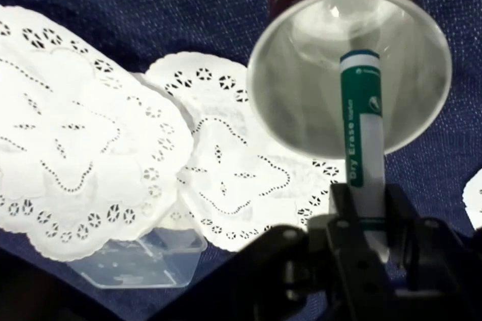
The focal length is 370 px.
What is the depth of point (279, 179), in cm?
34.9
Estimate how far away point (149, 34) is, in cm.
25.3
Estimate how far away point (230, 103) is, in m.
0.289
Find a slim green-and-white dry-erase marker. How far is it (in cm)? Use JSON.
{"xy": [360, 61], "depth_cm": 16.7}
